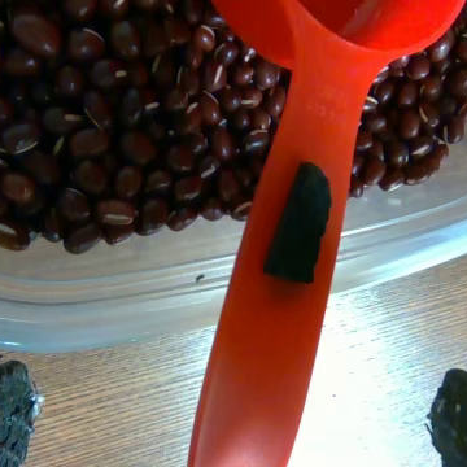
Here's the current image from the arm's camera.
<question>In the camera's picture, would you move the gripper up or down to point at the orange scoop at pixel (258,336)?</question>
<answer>up</answer>
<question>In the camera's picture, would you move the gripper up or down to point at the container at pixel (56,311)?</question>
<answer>up</answer>
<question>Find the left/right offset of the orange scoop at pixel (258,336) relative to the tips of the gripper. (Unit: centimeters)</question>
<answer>0.3 cm right</answer>
